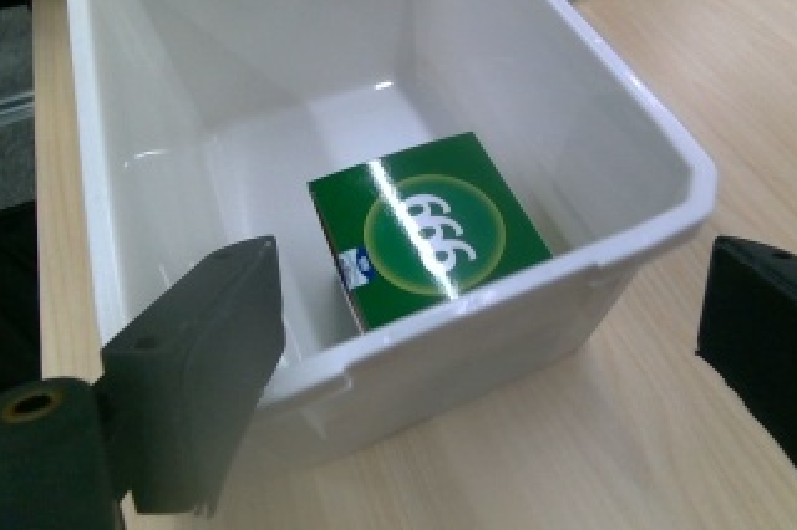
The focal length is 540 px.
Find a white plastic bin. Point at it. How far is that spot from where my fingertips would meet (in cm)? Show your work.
Where the fingertips would meet: at (485, 262), depth ~ 11.2 cm
White plastic bin: at (648, 138), depth ~ 18.1 cm
Ahead = object depth - fingertip depth = 18.1 - 11.2 = 6.9 cm
Right of the fingertips ~ 6.0 cm
Down from the fingertips ~ -3.8 cm
Distance = sqrt(ahead**2 + right**2 + down**2) = sqrt(6.9**2 + 6.0**2 + (-3.8)**2) = 9.9 cm
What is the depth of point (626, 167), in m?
0.196
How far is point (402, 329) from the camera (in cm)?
13.7
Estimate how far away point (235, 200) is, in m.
0.312
